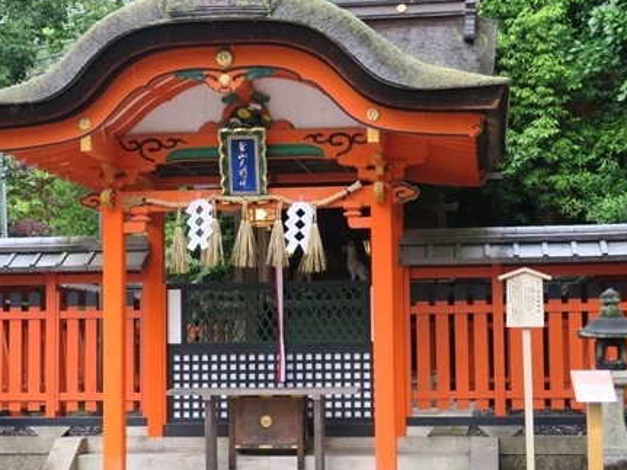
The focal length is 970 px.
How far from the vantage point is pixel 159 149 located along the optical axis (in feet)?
30.1

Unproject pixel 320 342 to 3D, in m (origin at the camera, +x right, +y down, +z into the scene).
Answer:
(0.07, 1.09, 9.83)

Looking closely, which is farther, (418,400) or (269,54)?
(418,400)

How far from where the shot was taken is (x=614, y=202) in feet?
49.2

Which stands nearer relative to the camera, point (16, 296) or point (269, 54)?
point (269, 54)

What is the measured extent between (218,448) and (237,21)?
443cm

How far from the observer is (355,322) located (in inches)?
388

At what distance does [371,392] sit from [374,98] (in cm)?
333

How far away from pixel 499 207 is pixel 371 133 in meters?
9.81

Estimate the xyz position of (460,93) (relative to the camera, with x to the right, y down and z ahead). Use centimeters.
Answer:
(117, -113, 766)

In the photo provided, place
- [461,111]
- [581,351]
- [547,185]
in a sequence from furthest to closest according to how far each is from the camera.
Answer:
1. [547,185]
2. [581,351]
3. [461,111]

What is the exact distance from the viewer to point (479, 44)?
36.7ft

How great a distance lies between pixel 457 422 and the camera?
9.48 m

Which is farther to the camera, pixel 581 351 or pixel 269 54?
pixel 581 351

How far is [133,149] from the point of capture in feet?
30.0

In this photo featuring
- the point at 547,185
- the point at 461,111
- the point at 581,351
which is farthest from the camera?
the point at 547,185

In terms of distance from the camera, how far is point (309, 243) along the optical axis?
8.40m

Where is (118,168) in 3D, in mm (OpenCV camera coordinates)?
(-1822, -626, 9041)

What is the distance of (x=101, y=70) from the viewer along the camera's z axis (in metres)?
7.96

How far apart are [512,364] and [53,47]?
1746 cm

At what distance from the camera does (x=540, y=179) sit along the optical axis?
1617 centimetres

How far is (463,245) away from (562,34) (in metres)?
7.91

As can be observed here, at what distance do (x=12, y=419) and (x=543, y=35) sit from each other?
1062 cm
